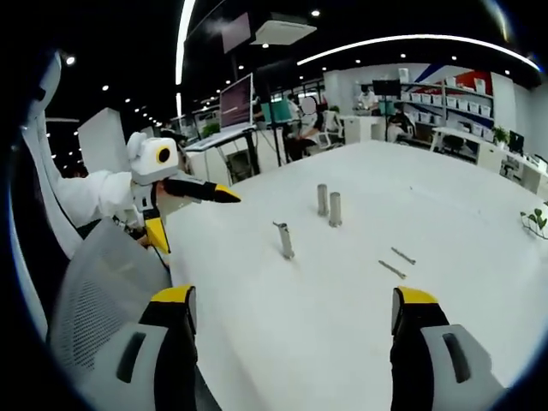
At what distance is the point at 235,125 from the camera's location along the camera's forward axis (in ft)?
2.594

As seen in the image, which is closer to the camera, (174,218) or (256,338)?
(256,338)

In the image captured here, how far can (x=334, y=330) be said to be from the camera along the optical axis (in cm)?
17.2

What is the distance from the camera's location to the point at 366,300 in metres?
0.197

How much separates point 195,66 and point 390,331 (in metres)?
5.104

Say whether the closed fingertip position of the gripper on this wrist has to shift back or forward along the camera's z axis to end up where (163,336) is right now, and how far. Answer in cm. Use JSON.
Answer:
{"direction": "back", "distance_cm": 7.4}

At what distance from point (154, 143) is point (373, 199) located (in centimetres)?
45.9

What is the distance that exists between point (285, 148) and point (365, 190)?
6.818 ft

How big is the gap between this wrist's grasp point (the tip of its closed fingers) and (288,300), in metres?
0.113

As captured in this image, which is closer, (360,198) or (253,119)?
(360,198)

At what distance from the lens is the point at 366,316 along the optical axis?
0.178 m

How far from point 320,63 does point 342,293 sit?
660.4 centimetres

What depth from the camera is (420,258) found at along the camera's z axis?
0.747 feet

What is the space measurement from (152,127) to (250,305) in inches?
237.07

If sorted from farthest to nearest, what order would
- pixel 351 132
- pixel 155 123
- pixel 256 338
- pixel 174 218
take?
pixel 155 123, pixel 351 132, pixel 174 218, pixel 256 338

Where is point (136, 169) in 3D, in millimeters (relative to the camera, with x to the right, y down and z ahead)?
(-217, -59, 198)

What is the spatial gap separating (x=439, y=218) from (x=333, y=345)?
13.41 inches

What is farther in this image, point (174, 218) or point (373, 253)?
point (174, 218)

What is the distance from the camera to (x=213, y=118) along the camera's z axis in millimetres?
4628

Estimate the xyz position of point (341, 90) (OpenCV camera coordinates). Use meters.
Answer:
(1.820, -3.846, 4.757)

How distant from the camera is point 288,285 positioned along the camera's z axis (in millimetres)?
244

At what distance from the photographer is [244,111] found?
2.323 ft

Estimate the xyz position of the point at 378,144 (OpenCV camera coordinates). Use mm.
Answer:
(542, -382, 914)

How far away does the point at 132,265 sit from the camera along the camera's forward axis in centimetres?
21.6

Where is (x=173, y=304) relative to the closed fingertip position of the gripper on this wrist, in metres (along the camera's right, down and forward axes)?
(-0.064, -0.011, -0.050)

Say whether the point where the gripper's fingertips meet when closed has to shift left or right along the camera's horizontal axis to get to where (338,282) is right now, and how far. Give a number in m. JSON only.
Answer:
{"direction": "right", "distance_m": 0.071}

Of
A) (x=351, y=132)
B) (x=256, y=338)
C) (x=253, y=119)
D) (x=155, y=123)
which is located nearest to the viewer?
(x=256, y=338)
